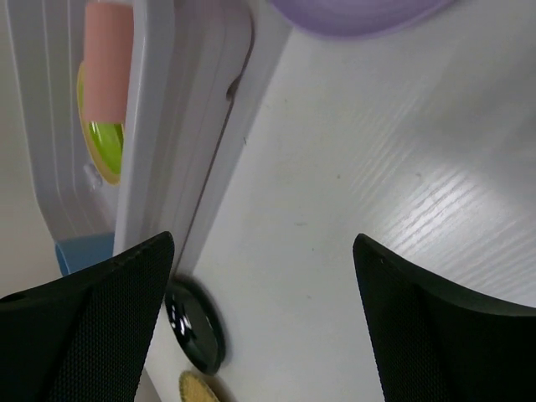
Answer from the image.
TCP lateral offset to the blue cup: Left by 11 in
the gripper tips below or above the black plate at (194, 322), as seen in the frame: Above
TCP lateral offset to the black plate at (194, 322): Left by 4 in
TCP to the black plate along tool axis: 4 in
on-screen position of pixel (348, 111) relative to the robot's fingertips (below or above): Above
